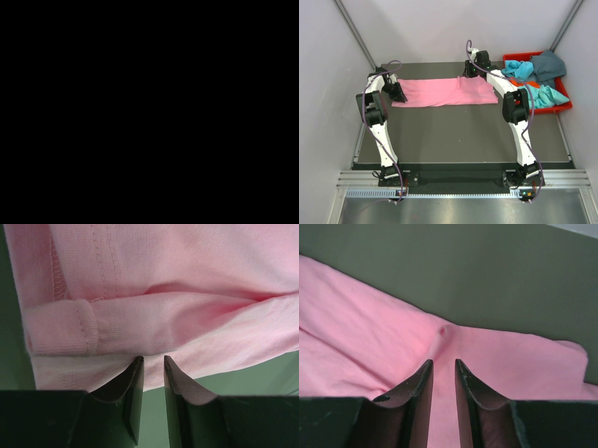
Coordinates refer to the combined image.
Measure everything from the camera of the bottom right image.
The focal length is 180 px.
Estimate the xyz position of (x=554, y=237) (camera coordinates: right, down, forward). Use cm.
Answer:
(11.6, -10.9, 19.8)

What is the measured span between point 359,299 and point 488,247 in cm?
18.9

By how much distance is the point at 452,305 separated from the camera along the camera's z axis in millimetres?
225

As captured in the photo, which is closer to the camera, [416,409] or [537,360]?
[416,409]

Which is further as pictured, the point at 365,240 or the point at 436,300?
the point at 365,240

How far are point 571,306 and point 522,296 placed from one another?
50 mm

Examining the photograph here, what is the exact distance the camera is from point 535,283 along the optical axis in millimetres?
200

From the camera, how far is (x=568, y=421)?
31mm

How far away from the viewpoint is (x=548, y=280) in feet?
0.644

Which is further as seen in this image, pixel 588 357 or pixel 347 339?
pixel 347 339

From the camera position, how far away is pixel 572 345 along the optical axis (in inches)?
7.14

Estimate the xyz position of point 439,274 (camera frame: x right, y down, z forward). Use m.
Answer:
(-0.011, -0.081, 0.232)

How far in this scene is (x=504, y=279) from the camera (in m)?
0.210

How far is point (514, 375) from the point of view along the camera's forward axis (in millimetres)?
195

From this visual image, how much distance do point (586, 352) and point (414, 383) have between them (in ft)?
0.584

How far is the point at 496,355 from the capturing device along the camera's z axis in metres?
0.205

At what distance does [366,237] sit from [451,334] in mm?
198
